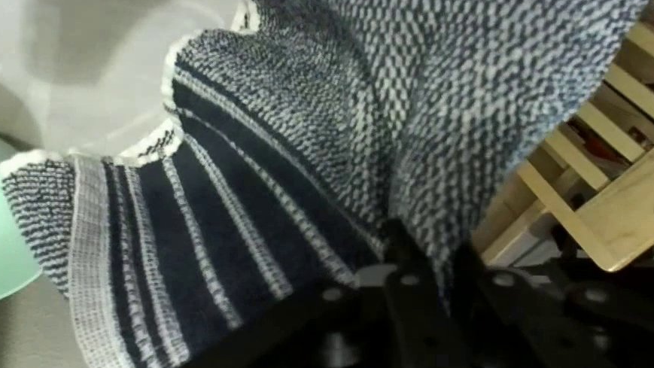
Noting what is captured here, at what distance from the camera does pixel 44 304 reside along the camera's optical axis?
23.20 inches

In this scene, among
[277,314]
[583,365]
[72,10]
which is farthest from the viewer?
[72,10]

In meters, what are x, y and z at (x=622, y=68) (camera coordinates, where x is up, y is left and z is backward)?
(0.195, -0.502, -0.940)

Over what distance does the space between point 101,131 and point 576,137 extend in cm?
86.6

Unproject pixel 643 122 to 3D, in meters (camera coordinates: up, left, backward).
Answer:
(0.103, -0.527, -0.921)

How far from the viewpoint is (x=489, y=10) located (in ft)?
0.473

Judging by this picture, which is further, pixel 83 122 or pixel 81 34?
pixel 83 122

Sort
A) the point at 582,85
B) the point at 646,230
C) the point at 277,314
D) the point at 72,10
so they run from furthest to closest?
the point at 646,230 → the point at 72,10 → the point at 582,85 → the point at 277,314

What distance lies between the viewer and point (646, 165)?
83.1 cm

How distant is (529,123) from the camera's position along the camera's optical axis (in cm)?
14.2

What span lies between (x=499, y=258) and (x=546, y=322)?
1059 mm

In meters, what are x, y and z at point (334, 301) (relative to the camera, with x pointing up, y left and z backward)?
(-0.025, -0.002, -0.115)

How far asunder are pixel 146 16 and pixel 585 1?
1.055 ft

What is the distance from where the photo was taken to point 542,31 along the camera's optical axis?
139 millimetres

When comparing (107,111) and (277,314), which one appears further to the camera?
(107,111)

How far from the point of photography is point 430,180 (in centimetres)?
14.8

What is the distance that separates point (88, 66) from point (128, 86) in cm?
3.3

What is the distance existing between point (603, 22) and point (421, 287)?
79 millimetres

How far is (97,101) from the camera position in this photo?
42.1 centimetres

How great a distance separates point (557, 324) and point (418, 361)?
0.030m

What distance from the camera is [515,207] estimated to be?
3.518 ft

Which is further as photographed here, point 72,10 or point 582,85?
point 72,10

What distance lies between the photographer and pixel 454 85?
0.147 metres
